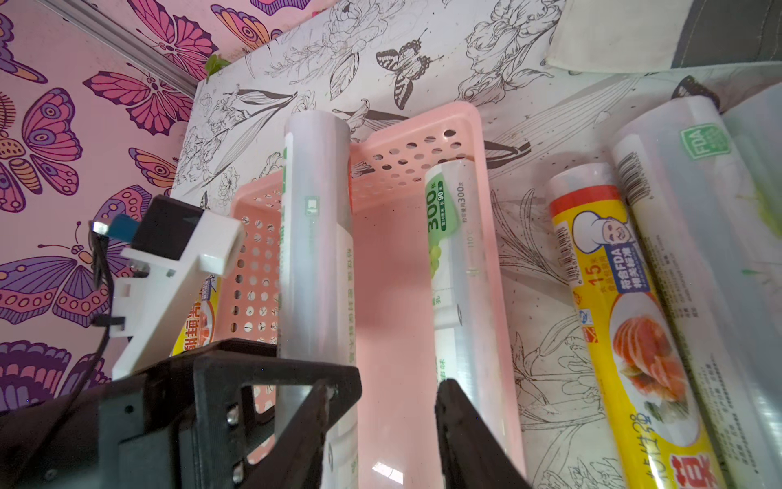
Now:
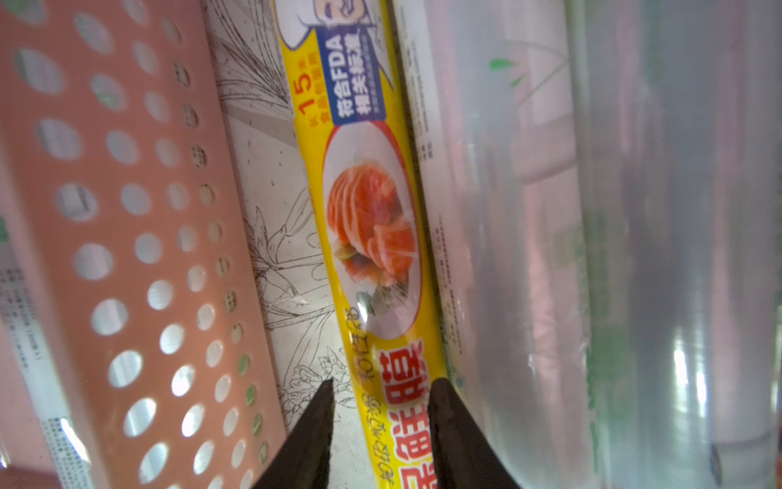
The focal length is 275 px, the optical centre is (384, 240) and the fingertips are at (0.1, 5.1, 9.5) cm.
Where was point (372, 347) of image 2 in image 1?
[663, 450]
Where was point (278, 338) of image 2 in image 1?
[528, 439]
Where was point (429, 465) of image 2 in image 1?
out of view
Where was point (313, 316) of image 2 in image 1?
[562, 426]
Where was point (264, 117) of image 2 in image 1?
[527, 277]
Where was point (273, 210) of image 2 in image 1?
[530, 336]
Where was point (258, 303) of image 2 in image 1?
[516, 405]
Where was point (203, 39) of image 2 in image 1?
[493, 235]
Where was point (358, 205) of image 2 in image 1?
[640, 341]
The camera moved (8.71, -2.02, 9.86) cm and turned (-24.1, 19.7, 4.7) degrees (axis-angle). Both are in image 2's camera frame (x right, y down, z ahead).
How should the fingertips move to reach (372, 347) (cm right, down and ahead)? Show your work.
In image 1: (663, 450)
Lens distortion: small
With the camera's turn undone = (663, 450) rotated by (24.1, -19.7, -4.7) degrees = (498, 269)
Disparity in x = 498 - 372 = 126 px
Pixels from centre = 498 - 384 = 114 px
Depth = (focal length × move right - pixels from centre × move ahead) / disparity = (275 × 8.71 - 114 × 9.86) / 126 = (2395.25 - 1124.04) / 126 = 1271.21 / 126 = 10.1 cm
Right of the camera ≈ -0.4 cm
Down from the camera ≈ 3.7 cm
Offset = (right, down, depth) - fingertips = (-0.4, 3.7, 10.1) - (0.1, 5.1, 9.5) = (-0.5, -1.4, 0.6) cm
Would closing now pinch that exact spot? maybe
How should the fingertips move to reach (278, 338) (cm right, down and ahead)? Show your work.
In image 1: (528, 439)
Lens distortion: small
With the camera's turn undone = (528, 439) rotated by (24.1, -19.7, -4.7) degrees = (416, 281)
Disparity in x = 416 - 278 = 138 px
Pixels from centre = 416 - 384 = 32 px
Depth = (focal length × move right - pixels from centre × move ahead) / disparity = (275 × 8.71 - 32 × 9.86) / 138 = (2395.25 - 315.52) / 138 = 2079.73 / 138 = 15.1 cm
Right of the camera ≈ -5.8 cm
Down from the camera ≈ 5.0 cm
Offset = (right, down, depth) - fingertips = (-5.8, 5.0, 15.1) - (0.1, 5.1, 9.5) = (-5.9, -0.1, 5.6) cm
Would closing now pinch that exact spot? no
